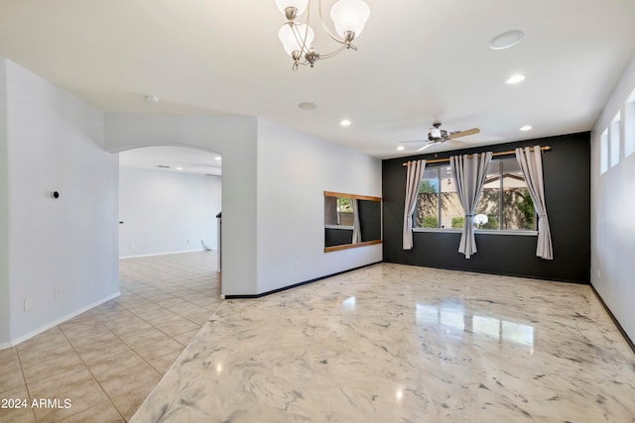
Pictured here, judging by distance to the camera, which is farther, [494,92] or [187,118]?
[187,118]

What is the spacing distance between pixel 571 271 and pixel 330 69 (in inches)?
218

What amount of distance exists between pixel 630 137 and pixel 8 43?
569cm

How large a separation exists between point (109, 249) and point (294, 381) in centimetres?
353

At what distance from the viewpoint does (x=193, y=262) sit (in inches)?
298

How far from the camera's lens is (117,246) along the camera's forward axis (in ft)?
14.4

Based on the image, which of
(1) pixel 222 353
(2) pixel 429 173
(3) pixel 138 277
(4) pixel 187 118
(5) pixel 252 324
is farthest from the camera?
(2) pixel 429 173

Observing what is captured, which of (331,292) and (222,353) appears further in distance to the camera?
(331,292)

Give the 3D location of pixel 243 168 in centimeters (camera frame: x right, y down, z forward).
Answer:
(-106, -61, 417)

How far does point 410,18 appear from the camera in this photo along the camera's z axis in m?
2.07

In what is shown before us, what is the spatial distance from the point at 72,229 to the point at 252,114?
264cm

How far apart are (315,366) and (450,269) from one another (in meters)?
4.89

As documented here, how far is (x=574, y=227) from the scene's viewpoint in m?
5.12

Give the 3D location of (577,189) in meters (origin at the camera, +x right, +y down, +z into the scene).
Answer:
(4.57, -0.38, 5.10)

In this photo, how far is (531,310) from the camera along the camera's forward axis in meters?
3.74

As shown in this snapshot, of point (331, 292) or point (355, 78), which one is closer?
point (355, 78)

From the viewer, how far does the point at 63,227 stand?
3375 mm

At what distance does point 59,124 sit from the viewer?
3.34 meters

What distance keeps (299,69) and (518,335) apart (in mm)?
3455

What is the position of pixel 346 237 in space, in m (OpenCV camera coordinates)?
(0.61, 0.54, 6.08)

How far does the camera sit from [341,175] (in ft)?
19.4

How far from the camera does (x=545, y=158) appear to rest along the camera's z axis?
5375mm

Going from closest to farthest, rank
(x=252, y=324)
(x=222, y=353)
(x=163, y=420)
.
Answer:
(x=163, y=420) < (x=222, y=353) < (x=252, y=324)
